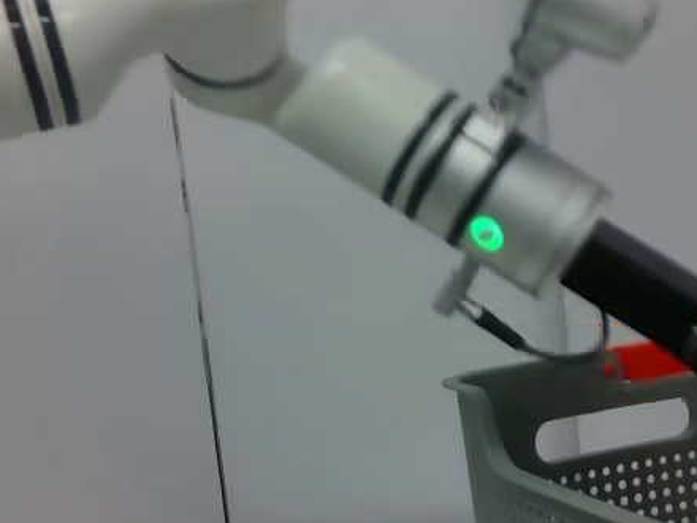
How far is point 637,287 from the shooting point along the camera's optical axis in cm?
47.0

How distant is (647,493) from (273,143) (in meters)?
0.453

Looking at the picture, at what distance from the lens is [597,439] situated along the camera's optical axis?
91.9 centimetres

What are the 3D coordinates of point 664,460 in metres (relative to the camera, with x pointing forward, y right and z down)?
(0.607, 0.201, 0.127)

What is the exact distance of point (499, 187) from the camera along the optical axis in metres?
0.476

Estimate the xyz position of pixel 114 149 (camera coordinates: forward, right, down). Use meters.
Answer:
(0.840, -0.202, -0.096)

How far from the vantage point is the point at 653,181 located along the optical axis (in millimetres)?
793

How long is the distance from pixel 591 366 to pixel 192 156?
1.381 feet

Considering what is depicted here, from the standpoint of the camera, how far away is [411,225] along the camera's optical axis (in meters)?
0.913

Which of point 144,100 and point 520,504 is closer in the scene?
point 520,504

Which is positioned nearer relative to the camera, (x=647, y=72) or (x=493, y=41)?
(x=647, y=72)

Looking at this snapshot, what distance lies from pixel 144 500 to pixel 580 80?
1.782ft

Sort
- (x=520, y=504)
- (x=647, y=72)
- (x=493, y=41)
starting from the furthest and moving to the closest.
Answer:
(x=493, y=41) → (x=647, y=72) → (x=520, y=504)

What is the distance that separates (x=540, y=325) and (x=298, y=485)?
0.286 metres

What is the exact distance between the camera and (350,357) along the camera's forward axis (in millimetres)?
906

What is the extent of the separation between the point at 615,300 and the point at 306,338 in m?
0.455

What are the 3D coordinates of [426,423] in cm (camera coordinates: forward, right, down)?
(92.9, 7.7, 15.9)

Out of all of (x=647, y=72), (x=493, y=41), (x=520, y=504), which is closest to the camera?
(x=520, y=504)

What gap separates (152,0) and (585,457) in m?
0.367

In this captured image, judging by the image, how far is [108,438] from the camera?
0.848 m

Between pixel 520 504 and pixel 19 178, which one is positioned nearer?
pixel 520 504

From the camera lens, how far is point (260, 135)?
0.872m

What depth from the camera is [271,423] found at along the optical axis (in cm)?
89.0
